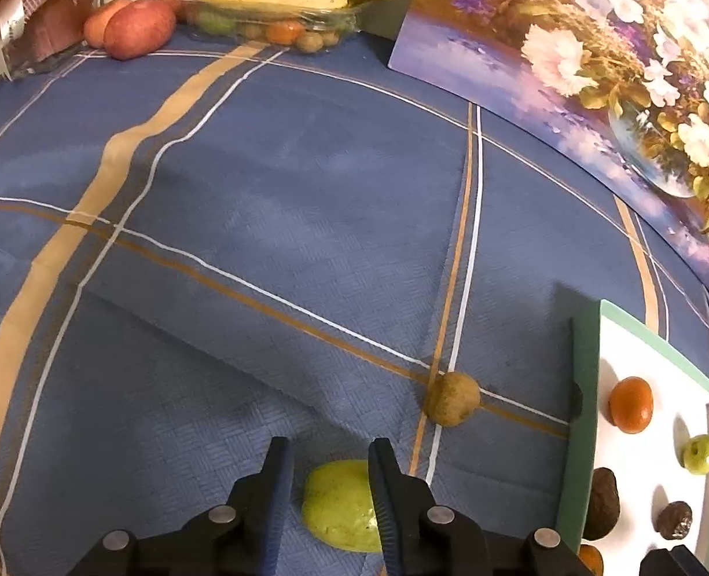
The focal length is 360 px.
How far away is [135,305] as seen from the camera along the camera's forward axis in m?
0.151

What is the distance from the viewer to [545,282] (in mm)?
222

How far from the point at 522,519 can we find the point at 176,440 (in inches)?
7.16

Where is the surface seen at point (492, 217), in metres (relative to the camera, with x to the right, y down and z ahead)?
(0.096, -0.052, 0.234)

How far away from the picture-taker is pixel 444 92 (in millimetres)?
315

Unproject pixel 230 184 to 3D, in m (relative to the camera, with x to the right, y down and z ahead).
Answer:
(-0.071, -0.063, 0.196)

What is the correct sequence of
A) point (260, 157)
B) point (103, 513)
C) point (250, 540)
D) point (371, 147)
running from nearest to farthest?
1. point (250, 540)
2. point (103, 513)
3. point (260, 157)
4. point (371, 147)

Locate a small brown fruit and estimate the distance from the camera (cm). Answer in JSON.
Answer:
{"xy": [452, 398], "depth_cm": 14.9}

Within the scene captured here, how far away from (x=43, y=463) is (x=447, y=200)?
0.279 meters

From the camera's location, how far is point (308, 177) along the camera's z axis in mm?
211

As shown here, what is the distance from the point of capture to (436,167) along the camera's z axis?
0.244 meters

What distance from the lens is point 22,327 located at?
128 millimetres

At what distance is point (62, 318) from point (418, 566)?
0.620 feet

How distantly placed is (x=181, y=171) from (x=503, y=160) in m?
0.248

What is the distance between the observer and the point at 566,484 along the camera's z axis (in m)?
0.155

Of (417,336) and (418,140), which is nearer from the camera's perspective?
(417,336)

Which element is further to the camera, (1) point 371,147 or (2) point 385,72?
(2) point 385,72

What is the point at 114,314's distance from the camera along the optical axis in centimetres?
14.6
